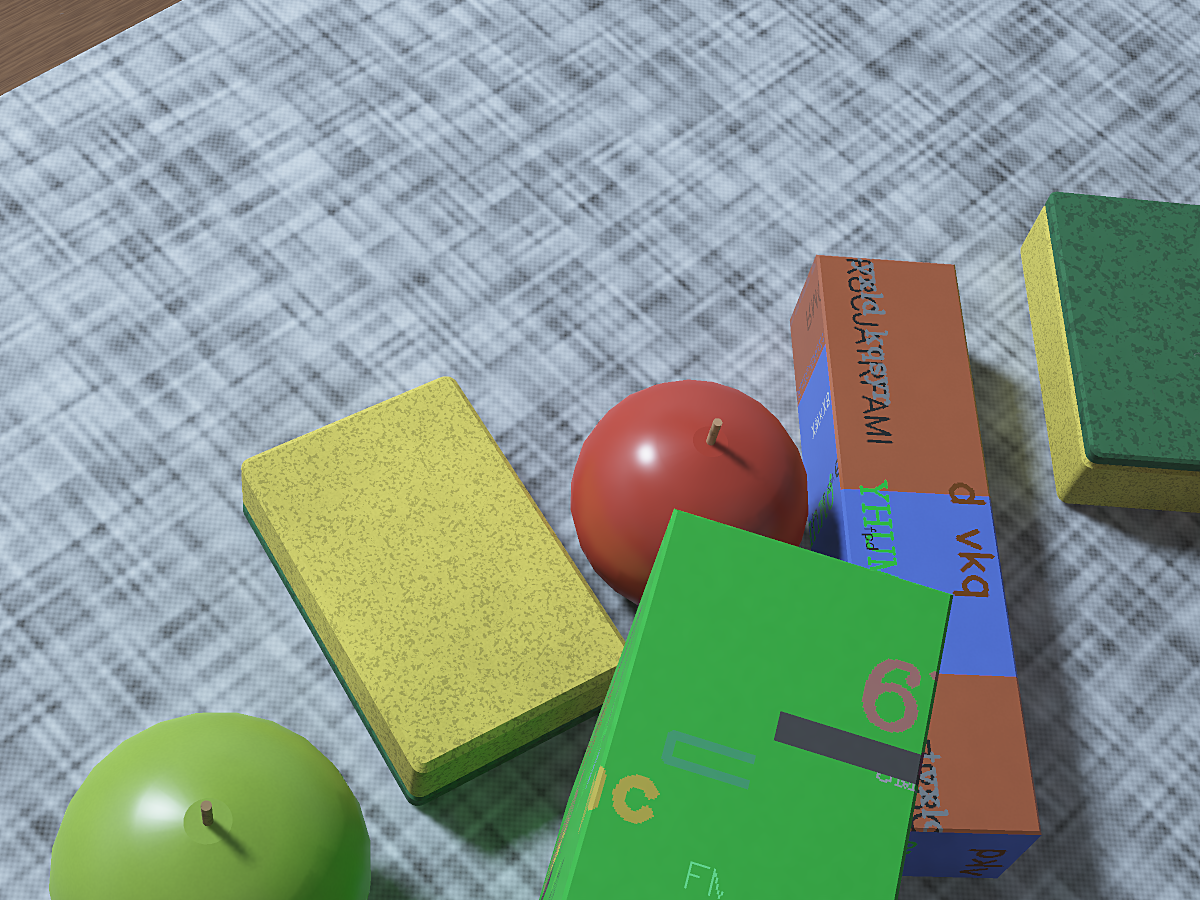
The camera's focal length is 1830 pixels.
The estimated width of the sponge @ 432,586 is 7.3 cm.
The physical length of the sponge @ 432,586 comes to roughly 11.0 cm.
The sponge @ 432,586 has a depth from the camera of 51.1 cm.
